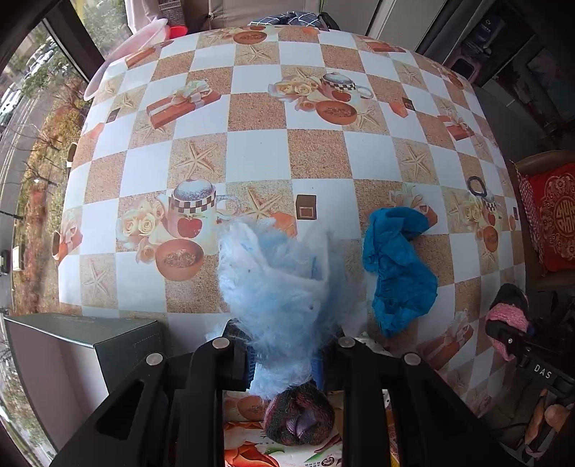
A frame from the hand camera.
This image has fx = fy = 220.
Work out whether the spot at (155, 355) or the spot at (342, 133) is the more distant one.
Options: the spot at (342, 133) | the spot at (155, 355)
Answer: the spot at (342, 133)
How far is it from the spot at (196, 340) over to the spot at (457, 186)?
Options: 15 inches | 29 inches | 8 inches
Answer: 15 inches
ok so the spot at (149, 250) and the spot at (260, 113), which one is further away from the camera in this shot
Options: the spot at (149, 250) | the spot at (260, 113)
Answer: the spot at (260, 113)
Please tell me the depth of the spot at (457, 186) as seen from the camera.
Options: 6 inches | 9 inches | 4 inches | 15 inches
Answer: 9 inches
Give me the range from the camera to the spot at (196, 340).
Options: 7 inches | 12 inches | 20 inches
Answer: 7 inches
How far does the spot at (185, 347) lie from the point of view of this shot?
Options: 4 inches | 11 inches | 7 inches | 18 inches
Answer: 7 inches
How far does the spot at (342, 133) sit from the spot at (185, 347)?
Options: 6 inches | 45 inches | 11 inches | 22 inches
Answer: 11 inches
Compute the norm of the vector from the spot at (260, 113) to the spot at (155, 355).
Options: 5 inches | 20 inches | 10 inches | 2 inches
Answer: 10 inches
